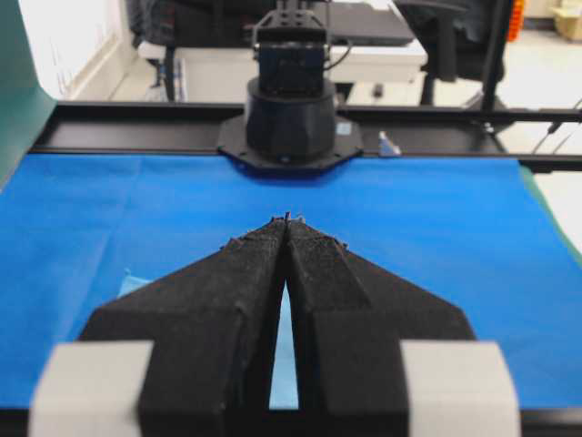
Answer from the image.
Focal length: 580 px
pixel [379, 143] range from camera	32.9 inches
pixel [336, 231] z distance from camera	25.3 inches
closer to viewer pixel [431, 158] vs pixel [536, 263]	pixel [536, 263]
